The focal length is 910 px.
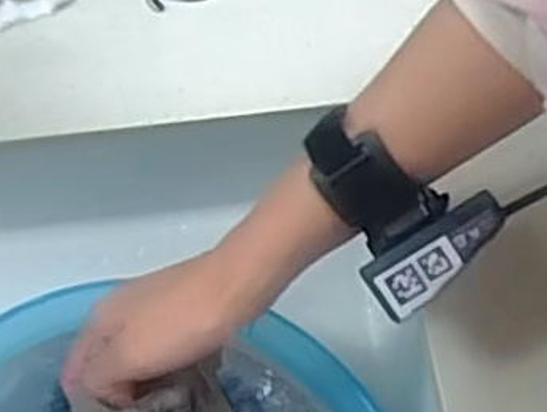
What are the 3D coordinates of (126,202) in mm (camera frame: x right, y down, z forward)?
(-109, -2, 675)

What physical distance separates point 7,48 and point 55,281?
0.188m

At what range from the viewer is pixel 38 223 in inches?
26.36

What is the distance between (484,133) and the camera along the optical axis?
414 mm

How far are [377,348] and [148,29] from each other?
10.25 inches

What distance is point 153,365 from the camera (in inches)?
16.93

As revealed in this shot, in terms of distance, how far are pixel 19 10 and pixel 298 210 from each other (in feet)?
0.903

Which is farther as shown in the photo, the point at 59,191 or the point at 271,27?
the point at 59,191

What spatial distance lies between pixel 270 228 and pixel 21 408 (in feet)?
0.785

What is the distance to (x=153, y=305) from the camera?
0.435 m

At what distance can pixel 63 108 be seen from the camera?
55.7 cm

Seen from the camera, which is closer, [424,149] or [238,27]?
[424,149]

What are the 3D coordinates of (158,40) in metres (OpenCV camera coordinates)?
(-0.075, -0.108, 0.584)

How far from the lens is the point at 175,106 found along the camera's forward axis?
55.8cm

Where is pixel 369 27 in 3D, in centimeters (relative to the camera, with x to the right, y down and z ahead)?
(6.3, -11.6, 59.5)

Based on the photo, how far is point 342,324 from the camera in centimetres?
62.7

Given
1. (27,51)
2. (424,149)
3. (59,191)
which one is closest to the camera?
(424,149)

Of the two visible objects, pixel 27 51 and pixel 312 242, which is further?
pixel 27 51

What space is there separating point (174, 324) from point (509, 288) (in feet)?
0.670

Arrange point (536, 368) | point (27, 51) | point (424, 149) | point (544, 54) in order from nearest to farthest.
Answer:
point (544, 54), point (424, 149), point (536, 368), point (27, 51)

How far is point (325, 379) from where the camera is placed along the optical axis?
1.790ft

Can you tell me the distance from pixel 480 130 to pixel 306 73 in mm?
183

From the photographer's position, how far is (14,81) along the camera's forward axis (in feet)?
1.856
